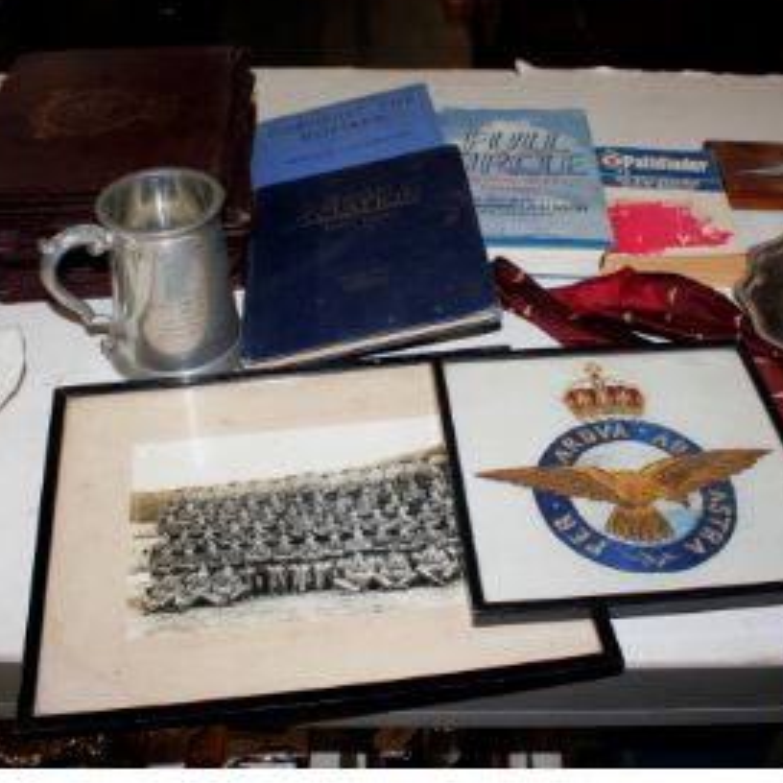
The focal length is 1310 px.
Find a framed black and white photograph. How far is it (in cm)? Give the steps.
Location: (263, 554)
Opposite edges: (44, 542), (603, 617)
Size in pixels = sqrt((603 - 44)^2 + (617 - 542)^2) = 564 px
True size ≈ 31.8 cm
Depth = focal length * true size / size in pixels = 1310 * 31.8 / 564 = 73.9 cm
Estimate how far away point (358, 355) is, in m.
0.84
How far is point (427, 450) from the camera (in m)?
0.78
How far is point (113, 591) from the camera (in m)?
0.72
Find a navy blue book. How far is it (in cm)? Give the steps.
Location: (367, 263)
Opposite edges: (246, 303), (476, 223)
Size in pixels = sqrt((476 - 246)^2 + (303 - 223)^2) = 244 px
True size ≈ 16.5 cm
Depth = focal length * true size / size in pixels = 1310 * 16.5 / 244 = 88.6 cm
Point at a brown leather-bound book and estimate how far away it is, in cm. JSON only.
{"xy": [107, 128], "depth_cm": 92.4}
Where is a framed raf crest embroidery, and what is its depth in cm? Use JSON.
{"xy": [631, 485], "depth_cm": 75.2}
